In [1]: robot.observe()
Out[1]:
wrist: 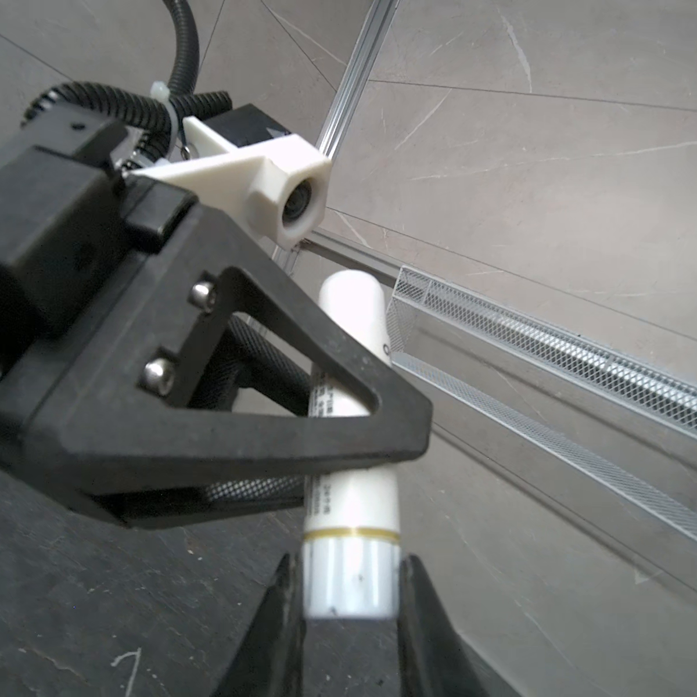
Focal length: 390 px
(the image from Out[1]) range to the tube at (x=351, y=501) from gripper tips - 1.7 cm.
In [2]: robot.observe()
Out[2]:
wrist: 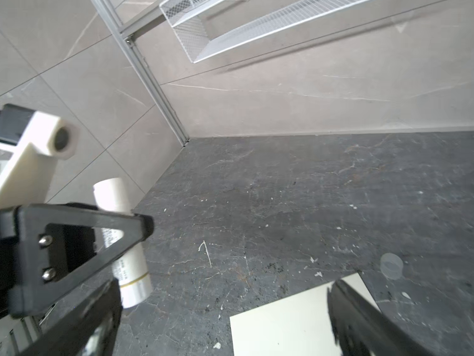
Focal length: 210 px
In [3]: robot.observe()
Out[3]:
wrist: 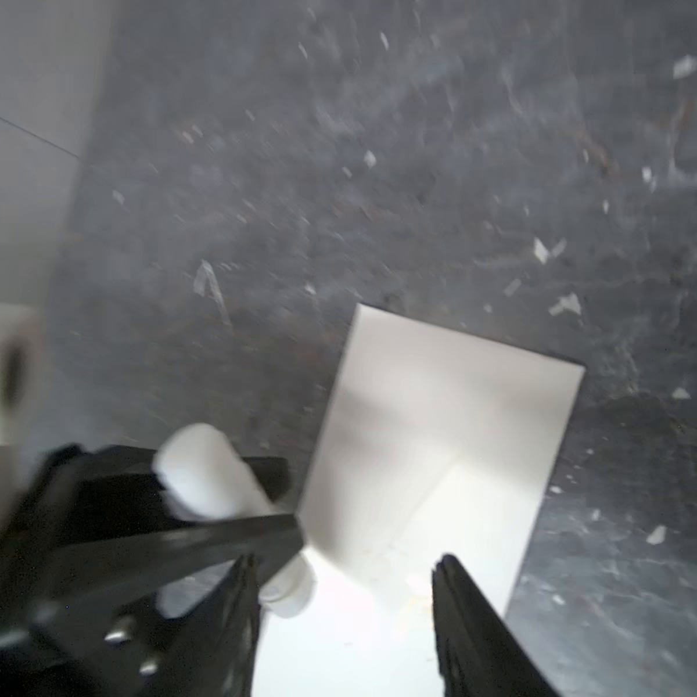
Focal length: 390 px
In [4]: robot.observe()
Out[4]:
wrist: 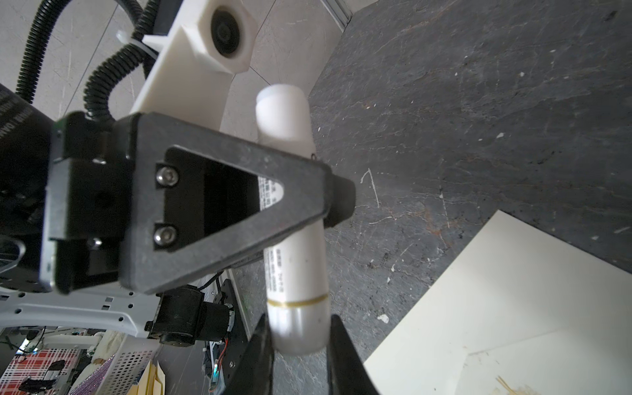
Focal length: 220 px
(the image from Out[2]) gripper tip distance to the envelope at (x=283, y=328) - 30.1 cm.
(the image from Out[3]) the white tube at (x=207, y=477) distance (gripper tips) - 6.2 cm.
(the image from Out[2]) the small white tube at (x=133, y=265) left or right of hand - Left.
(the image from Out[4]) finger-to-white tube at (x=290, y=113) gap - 8.2 cm.
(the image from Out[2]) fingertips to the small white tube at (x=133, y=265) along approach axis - 5.5 cm.
